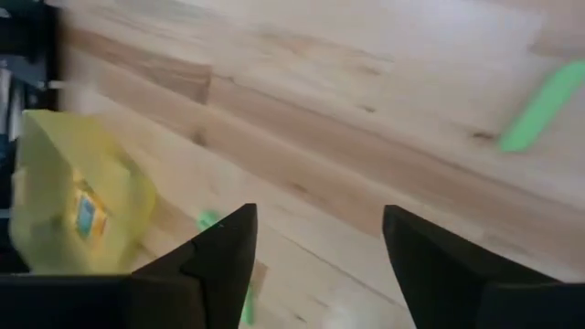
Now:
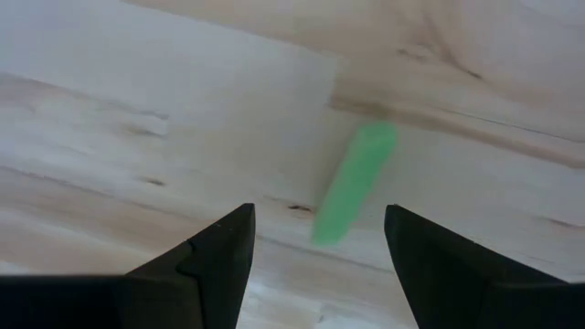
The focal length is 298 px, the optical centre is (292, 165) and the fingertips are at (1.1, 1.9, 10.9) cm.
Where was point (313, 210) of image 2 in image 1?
[495, 137]
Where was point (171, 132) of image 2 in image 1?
[393, 72]
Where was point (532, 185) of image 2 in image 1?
out of view
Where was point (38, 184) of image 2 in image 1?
[284, 107]
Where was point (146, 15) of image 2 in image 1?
out of view
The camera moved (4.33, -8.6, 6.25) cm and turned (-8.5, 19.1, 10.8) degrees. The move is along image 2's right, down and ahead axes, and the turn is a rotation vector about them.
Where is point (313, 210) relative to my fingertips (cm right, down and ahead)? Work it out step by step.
Same point in image 1: (495, 137)
Lens distortion: small
Without the rotation = (495, 137) rotated by (8.5, -19.1, -10.8) degrees = (366, 74)
Parallax in y = 74 - 210 = -136 px
Pixels from centre = 74 - 165 = -91 px
Depth = (focal length · move down - pixels from centre · move ahead) / parallax = (298 · (-8.6) - (-91) · 6.25) / (-136) = (-2562.8 - (-568.75)) / (-136) = -1994.05 / (-136) = 14.7 cm
Right of the camera = (x - centre x) · depth / focal length = (313 - 292) · 14.7 / 298 = 1.0 cm
Down from the camera = (y - centre y) · depth / focal length = (210 - 165) · 14.7 / 298 = 2.2 cm
From the fingertips = (right, down, depth) - fingertips = (1.0, 2.2, 14.7) - (1.1, 1.9, 10.9) = (-0.1, 0.3, 3.8) cm
If I closed now, would that point be between the fingertips? no
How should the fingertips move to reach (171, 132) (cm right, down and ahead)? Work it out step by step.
Same point in image 1: (393, 72)
Lens distortion: small
Without the rotation = (393, 72) rotated by (8.5, -19.1, -10.8) degrees = (270, 18)
Parallax in y = 18 - 132 = -114 px
Pixels from centre = 18 - 165 = -147 px
Depth = (focal length · move down - pixels from centre · move ahead) / parallax = (298 · (-8.6) - (-147) · 6.25) / (-114) = (-2562.8 - (-918.75)) / (-114) = -1644.05 / (-114) = 14.4 cm
Right of the camera = (x - centre x) · depth / focal length = (171 - 292) · 14.4 / 298 = -5.8 cm
Down from the camera = (y - centre y) · depth / focal length = (132 - 165) · 14.4 / 298 = -1.6 cm
From the fingertips = (right, down, depth) - fingertips = (-5.8, -1.6, 14.4) - (1.1, 1.9, 10.9) = (-6.9, -3.5, 3.5) cm
If I closed now, would that point be between the fingertips? no
